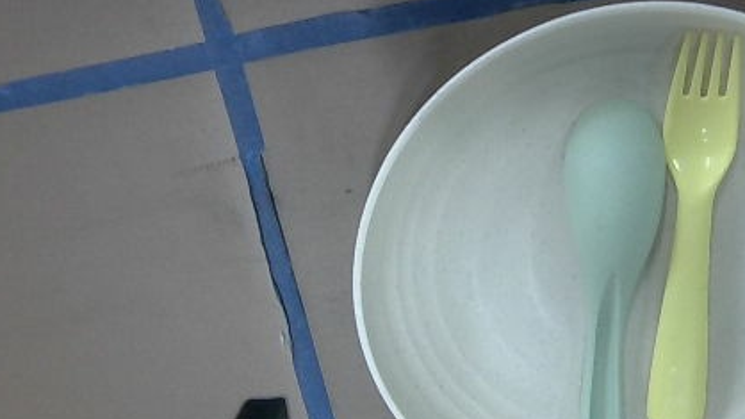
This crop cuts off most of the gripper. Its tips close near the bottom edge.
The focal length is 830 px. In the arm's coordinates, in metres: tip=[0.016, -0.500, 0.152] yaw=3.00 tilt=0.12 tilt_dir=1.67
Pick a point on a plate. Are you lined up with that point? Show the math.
Plate: at (471, 320)
Spot straight below the gripper: (507, 183)
Error right in the image ~ -0.015 m
Error up in the image ~ -0.052 m
Image right, in the arm's axes = (cos(yaw), sin(yaw)) = (cos(3.00), sin(3.00)) = (-0.990, 0.141)
Image up, in the arm's axes = (-sin(yaw), cos(yaw)) = (-0.141, -0.990)
Move = error right * image right + error up * image up = -0.015 * (-0.990, 0.141) + (-0.052) * (-0.141, -0.990) = (0.022, 0.049) m
Target = tip + move = (0.016, -0.500) + (0.022, 0.049) = (0.038, -0.451) m
Length of the move = sqrt(0.022**2 + 0.049**2) = 0.054 m
Lined up (within 0.02 m)? 0.054 >= 0.02, so no
